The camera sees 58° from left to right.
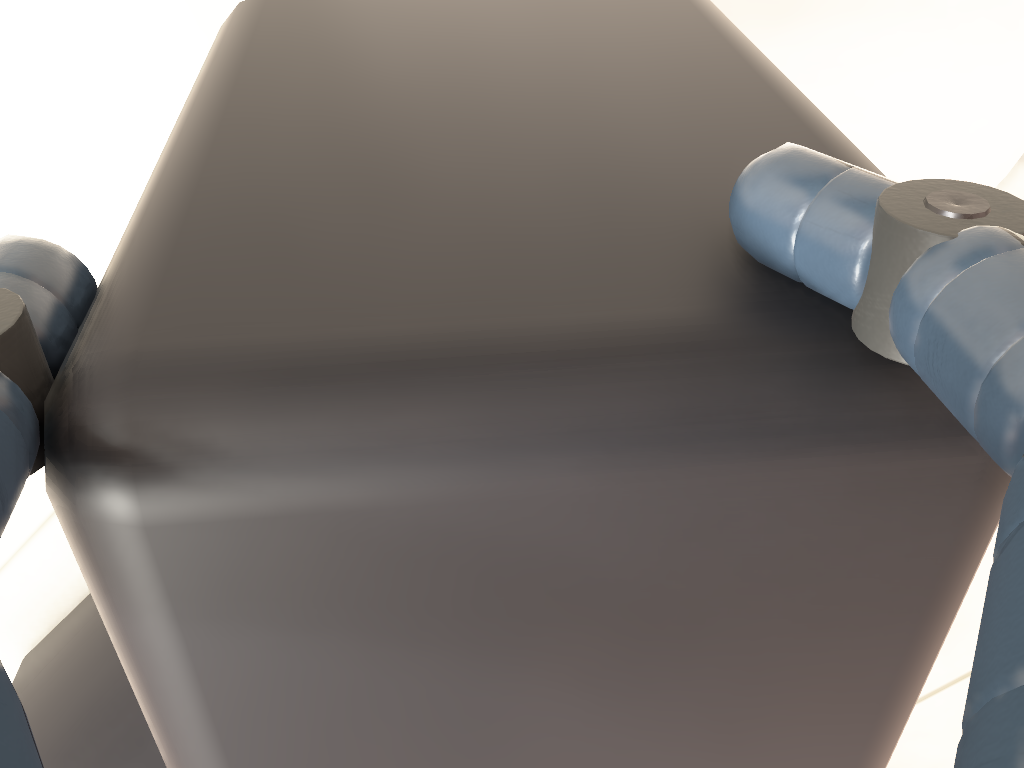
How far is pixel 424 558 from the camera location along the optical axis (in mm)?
112

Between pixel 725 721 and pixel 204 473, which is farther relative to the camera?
pixel 725 721

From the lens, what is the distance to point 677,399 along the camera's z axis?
10.6 centimetres

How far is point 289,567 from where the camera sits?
0.110 metres

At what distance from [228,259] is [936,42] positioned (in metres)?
0.374

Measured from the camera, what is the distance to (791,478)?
111mm

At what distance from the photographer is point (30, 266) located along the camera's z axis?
119 millimetres

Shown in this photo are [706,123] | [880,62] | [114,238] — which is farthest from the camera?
[114,238]

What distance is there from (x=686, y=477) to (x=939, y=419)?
31 millimetres

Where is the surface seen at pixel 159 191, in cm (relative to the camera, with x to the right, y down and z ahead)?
(-5.5, -3.0, 14.2)

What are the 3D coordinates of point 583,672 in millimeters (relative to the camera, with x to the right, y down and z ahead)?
(10, 41, 130)

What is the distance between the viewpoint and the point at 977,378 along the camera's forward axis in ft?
0.276

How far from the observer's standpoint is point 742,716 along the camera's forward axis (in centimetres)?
14.2

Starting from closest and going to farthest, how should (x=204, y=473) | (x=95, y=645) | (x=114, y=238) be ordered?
(x=204, y=473), (x=114, y=238), (x=95, y=645)

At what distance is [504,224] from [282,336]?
0.038m

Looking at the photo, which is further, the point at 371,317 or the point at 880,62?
the point at 880,62

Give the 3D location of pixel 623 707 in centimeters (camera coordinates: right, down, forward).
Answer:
(1.7, 4.8, 13.7)

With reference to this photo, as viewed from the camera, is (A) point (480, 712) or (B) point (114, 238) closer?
(A) point (480, 712)

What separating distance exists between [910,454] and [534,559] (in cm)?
4.7

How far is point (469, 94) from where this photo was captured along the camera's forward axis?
170mm

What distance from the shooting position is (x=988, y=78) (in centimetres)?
40.6

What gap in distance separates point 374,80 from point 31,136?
1.045 feet

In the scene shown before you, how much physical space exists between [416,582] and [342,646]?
0.015 metres
